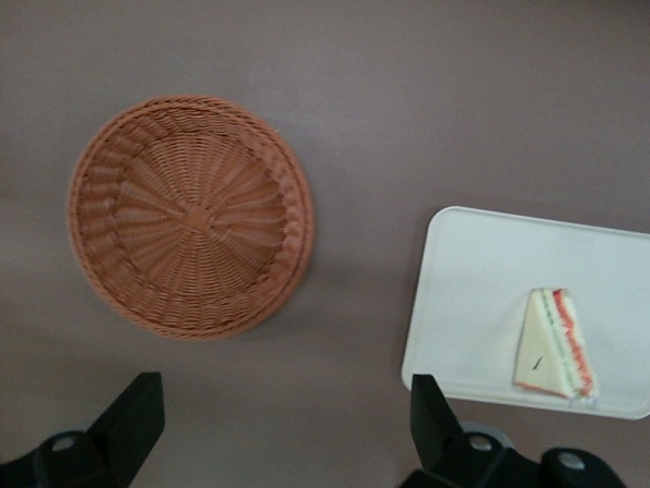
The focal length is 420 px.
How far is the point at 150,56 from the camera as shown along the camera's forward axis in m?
0.52

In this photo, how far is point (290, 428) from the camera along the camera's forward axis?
603mm

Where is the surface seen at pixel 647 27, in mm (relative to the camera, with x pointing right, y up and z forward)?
(403, 270, 530)

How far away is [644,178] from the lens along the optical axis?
560mm

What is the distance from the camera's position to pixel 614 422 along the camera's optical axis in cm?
61.6

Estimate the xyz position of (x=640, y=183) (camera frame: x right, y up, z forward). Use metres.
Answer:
(0.420, 0.080, 0.561)

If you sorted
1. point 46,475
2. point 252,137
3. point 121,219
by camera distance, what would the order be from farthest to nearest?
point 121,219 > point 252,137 > point 46,475

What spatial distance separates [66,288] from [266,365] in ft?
0.94

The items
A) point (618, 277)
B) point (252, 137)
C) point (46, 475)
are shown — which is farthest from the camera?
point (618, 277)

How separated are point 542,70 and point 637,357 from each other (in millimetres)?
422

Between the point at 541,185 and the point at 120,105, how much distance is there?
554mm

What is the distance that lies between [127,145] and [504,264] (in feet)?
1.67

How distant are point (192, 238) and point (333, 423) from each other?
32.8 centimetres

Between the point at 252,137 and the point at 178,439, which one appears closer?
the point at 252,137

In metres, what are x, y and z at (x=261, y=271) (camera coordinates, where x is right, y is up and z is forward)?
(-0.082, -0.036, 0.547)

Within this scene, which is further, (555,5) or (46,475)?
(555,5)

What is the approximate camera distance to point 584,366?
20.15 inches

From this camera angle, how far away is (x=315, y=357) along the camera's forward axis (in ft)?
1.93

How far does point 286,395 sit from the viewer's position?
1.952ft

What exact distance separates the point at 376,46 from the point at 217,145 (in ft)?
0.77

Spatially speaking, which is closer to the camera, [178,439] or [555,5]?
[555,5]

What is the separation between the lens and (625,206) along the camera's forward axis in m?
0.57

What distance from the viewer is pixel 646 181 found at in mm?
561
